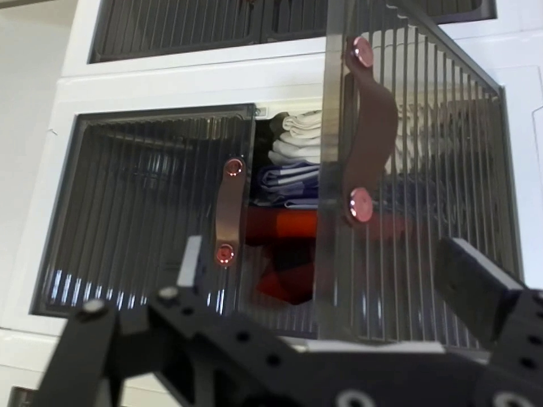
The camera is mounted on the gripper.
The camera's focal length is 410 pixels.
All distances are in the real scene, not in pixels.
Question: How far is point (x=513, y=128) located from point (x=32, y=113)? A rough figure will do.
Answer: 81 cm

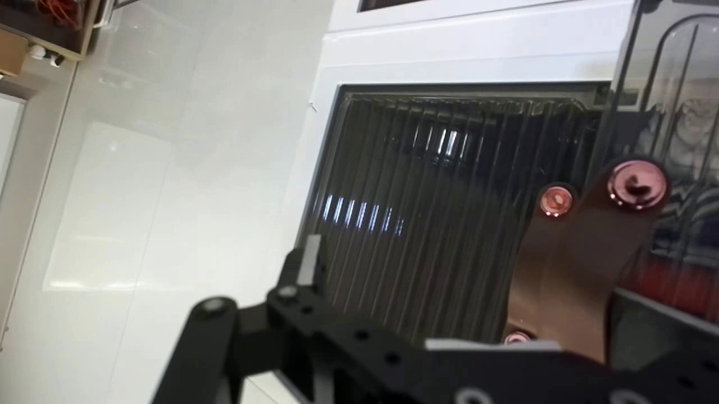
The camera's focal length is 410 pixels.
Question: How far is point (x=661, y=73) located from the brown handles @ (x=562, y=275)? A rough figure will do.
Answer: 11 cm

